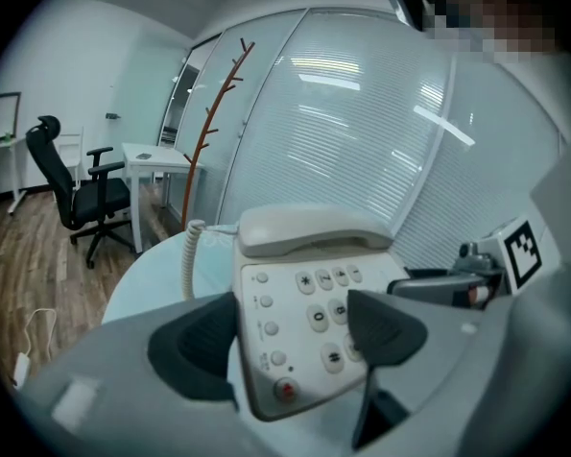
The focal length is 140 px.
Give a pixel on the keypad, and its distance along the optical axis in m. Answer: (325,310), 0.088 metres
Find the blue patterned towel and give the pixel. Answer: I don't see a blue patterned towel.
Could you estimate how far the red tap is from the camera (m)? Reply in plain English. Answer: No red tap in view, so I can't say.
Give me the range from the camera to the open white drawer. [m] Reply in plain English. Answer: The camera can't see the open white drawer from here.
